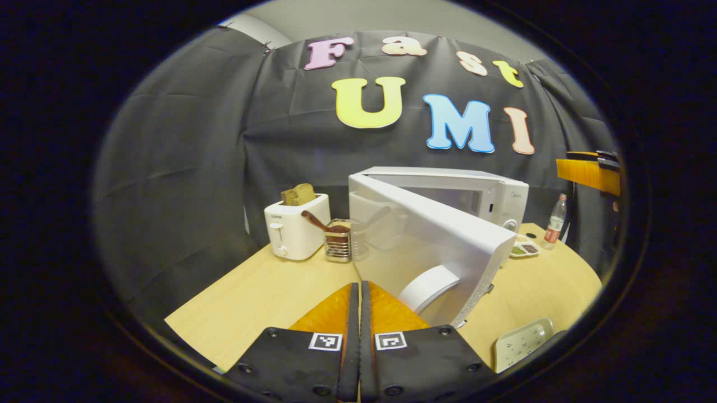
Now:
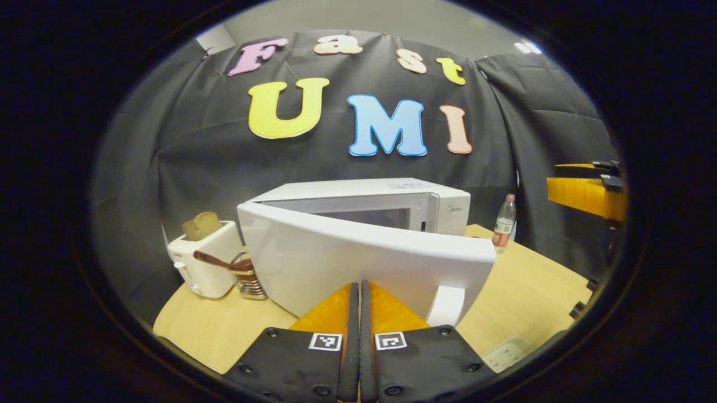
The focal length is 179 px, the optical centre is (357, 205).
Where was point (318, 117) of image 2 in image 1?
[400, 112]
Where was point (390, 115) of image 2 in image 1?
[461, 114]
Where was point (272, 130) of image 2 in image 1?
[359, 120]
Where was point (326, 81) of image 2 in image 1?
[402, 81]
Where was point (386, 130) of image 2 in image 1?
[458, 127]
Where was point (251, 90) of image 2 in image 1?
[334, 85]
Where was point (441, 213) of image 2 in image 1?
[505, 198]
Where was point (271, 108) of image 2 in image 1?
[357, 102]
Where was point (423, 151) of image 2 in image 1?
[491, 149]
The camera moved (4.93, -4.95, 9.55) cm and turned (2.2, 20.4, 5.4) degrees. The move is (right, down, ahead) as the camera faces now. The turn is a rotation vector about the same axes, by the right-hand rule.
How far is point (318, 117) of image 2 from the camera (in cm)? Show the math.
Same point in image 1: (400, 112)
Lens distortion: too large to triangulate
Depth by eye ~ 61.4 cm
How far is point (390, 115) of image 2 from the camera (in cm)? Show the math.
Same point in image 1: (461, 114)
Lens distortion: too large to triangulate
Depth by eye ~ 68.7 cm
